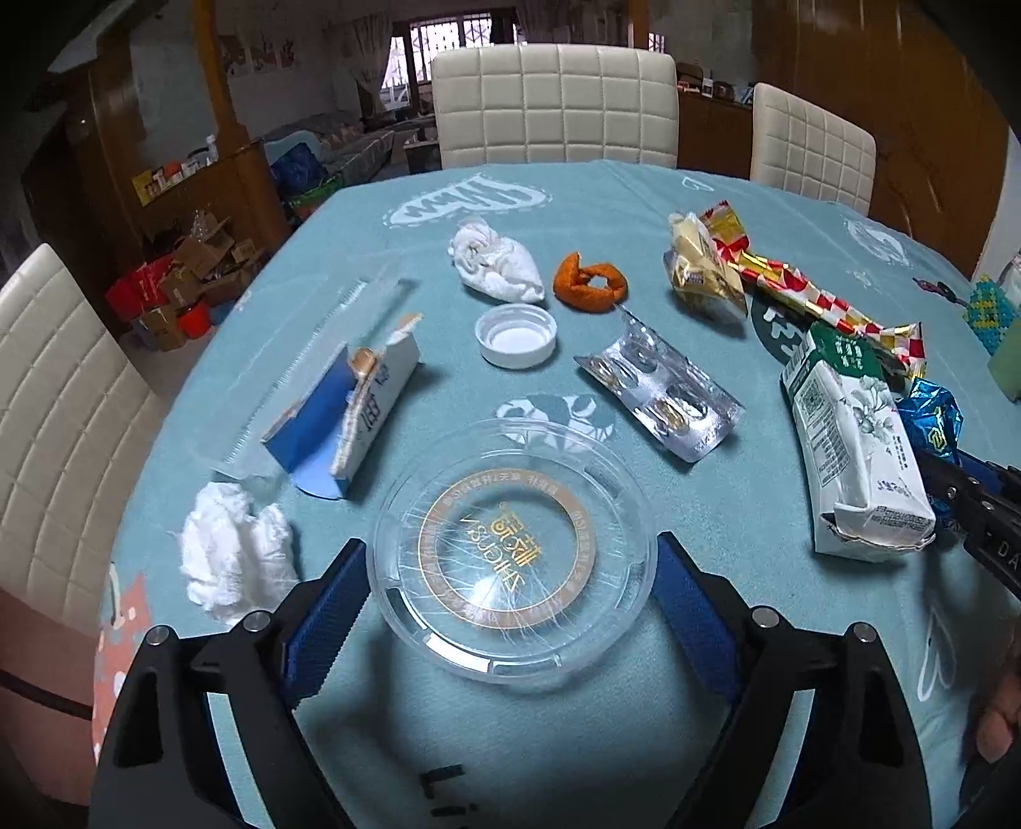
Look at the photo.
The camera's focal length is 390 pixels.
Q: Estimate the white cap's real width, not how big it looks in the image.
A: 41mm B: 64mm C: 26mm D: 17mm
A: A
Q: Camera distance of the white cap?
A: 89mm B: 132mm C: 60mm D: 197mm
A: D
Q: I'd like the distance from the camera to the silver blister pack.
A: 83mm B: 42mm C: 164mm
A: C
Q: which one closer to camera, the orange peel or the white crumpled tissue?
A: the white crumpled tissue B: the orange peel
A: A
Q: What is the distance between the camera and the yellow packet?
A: 120mm B: 188mm
A: B
